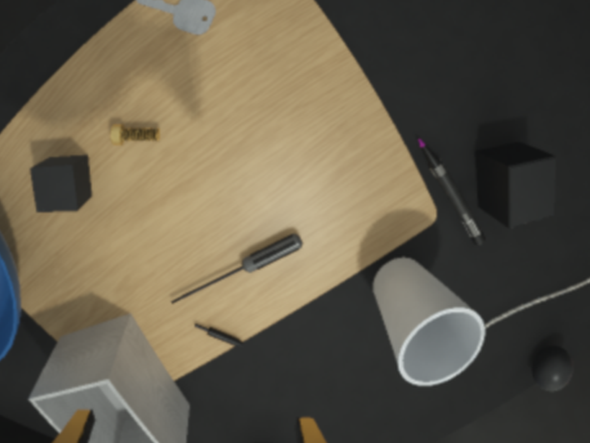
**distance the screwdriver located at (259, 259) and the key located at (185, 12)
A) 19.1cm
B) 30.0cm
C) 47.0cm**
A

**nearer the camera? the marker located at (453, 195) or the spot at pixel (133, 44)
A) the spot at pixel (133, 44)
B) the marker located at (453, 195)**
A

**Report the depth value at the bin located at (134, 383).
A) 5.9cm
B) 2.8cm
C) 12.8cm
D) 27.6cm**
D

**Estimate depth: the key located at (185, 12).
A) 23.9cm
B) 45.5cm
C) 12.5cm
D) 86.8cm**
A

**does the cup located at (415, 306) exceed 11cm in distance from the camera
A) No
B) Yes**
B

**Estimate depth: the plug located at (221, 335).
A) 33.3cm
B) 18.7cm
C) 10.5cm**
A

